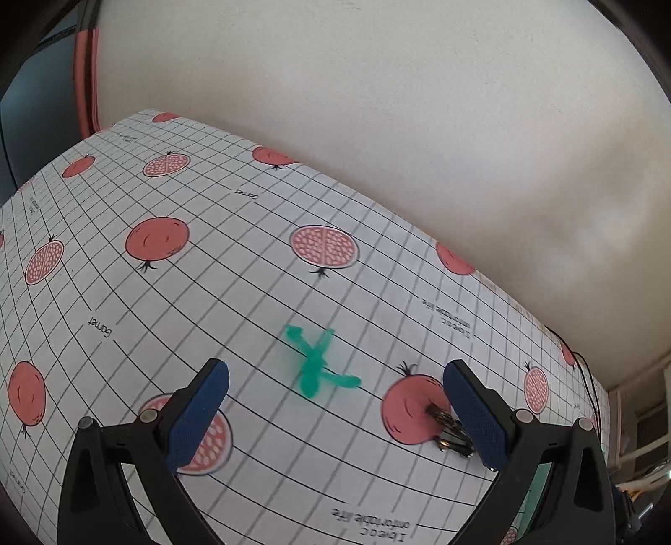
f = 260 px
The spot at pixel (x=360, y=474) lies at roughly 5.7 inches from the camera.
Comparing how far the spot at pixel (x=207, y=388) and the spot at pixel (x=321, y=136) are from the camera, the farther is the spot at pixel (x=321, y=136).
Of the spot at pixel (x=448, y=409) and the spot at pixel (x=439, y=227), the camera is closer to the spot at pixel (x=448, y=409).
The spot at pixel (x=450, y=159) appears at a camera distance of 11.9 inches.
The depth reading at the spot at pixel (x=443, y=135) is 11.2 inches.
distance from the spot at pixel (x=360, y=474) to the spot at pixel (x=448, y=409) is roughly 3.7 inches
